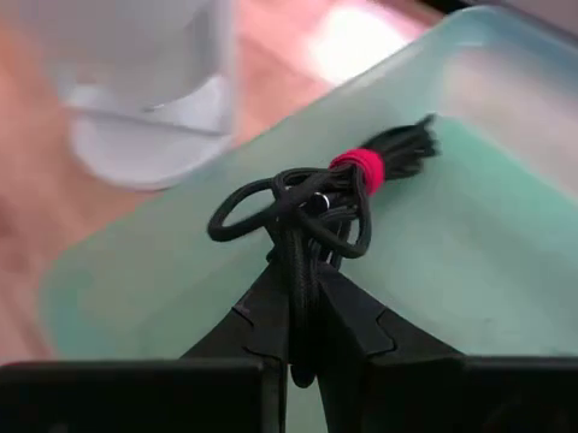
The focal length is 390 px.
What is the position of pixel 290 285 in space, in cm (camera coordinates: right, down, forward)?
(0.0, 1.6, 8.9)

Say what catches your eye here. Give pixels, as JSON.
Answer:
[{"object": "red band", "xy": [373, 172]}, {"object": "black-and-red coiled cable", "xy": [306, 206]}]

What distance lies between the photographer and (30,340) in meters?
0.175

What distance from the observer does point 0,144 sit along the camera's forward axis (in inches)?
9.30

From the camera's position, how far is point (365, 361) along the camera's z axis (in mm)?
61

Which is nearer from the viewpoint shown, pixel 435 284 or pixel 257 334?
pixel 257 334

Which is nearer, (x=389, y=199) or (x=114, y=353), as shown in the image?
(x=114, y=353)

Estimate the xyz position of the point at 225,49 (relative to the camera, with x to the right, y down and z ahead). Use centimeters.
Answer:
(-3.1, -8.1, 18.9)

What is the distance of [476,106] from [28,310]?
28.9cm

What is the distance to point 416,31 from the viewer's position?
308mm

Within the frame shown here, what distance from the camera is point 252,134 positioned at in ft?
0.810

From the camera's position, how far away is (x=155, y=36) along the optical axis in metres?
0.158

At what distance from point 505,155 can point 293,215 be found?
198 millimetres

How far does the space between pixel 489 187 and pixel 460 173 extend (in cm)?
1.7

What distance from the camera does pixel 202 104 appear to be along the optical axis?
236 mm

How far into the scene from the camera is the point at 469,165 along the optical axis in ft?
0.783

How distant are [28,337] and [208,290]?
0.087 metres

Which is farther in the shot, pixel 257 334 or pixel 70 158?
pixel 70 158
